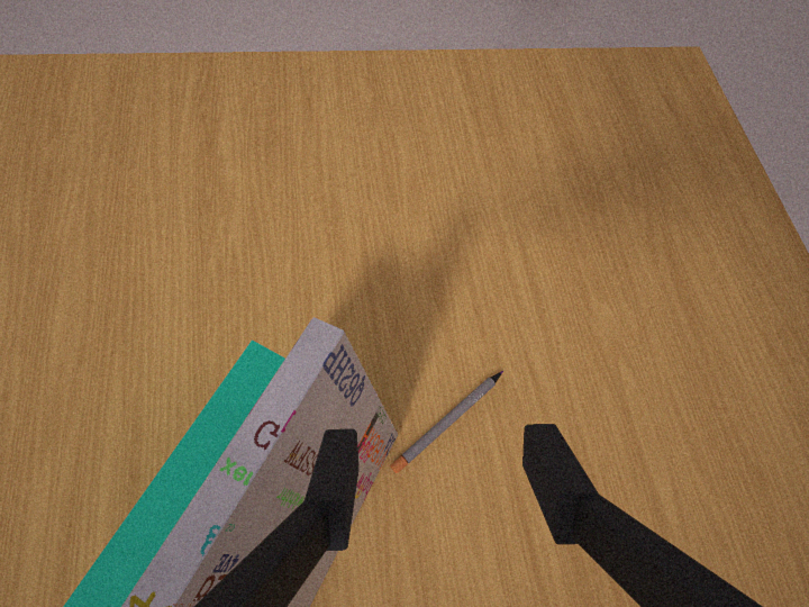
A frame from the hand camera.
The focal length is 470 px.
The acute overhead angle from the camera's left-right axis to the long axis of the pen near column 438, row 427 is 41°.
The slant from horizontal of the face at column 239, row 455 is 15°.
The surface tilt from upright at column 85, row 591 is 90°.
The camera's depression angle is 67°.
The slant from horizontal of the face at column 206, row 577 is 75°.
